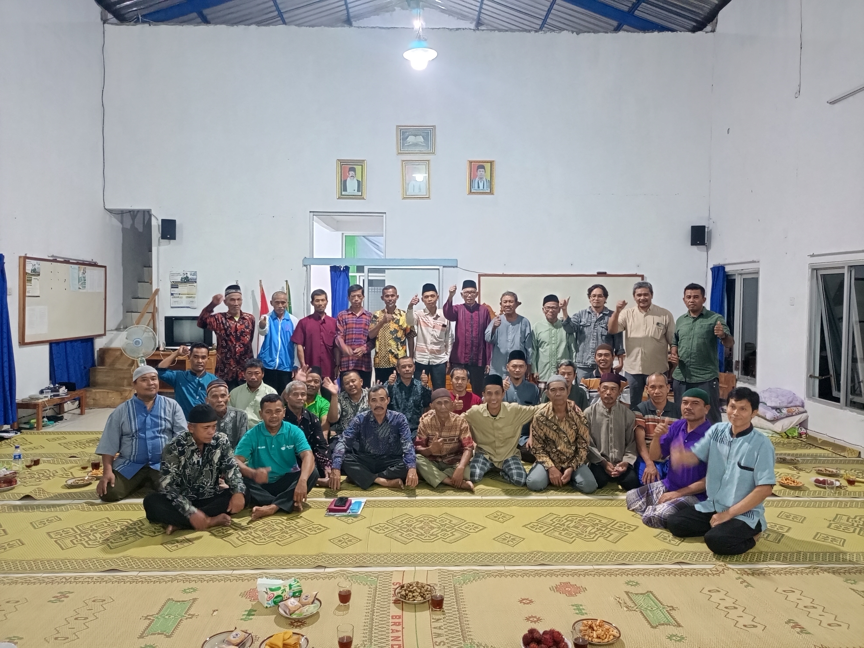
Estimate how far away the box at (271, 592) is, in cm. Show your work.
Edge pixels: (256, 588), (288, 588)
Physical span ≈ 15.8 cm
Apparent span = 288 - 256 = 32 px
Focal length ≈ 620 px
Distance from the camera = focal length · physical span / apparent span = 620 · 15.8 / 32 = 306.1 cm
